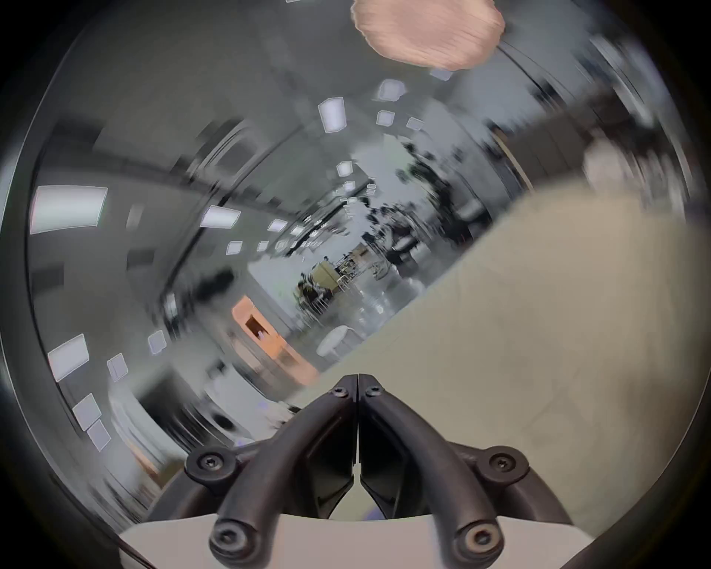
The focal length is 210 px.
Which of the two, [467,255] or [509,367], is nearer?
[509,367]

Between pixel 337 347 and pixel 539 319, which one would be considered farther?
pixel 337 347

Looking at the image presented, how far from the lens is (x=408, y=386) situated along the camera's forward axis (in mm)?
493

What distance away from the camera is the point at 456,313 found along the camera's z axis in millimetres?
578

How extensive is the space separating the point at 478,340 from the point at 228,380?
260.1 cm

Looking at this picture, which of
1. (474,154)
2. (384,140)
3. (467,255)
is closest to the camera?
(467,255)

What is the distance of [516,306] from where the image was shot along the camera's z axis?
1.300ft

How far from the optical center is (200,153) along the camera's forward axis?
209.1 centimetres

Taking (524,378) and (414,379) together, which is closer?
(524,378)

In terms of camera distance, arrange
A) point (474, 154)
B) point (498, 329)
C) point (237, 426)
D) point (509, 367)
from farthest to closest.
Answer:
point (474, 154), point (237, 426), point (498, 329), point (509, 367)

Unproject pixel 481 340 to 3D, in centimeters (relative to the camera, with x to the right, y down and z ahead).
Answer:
(28.9, 12.8, 41.5)

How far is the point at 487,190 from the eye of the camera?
8.306ft

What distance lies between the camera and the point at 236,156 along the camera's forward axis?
2583 millimetres

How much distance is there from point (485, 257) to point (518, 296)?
0.307 metres

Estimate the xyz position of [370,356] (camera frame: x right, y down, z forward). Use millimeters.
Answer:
(58, 285, 811)

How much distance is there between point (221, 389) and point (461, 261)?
8.406 ft

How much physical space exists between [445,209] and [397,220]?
1.643 metres

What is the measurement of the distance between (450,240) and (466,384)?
2713mm

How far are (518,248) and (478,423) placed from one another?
547 millimetres

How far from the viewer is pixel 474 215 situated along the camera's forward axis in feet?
7.305

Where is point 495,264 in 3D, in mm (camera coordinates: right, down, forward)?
(460, -69, 589)

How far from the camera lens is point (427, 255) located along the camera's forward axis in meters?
2.997

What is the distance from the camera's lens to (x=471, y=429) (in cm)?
26.8
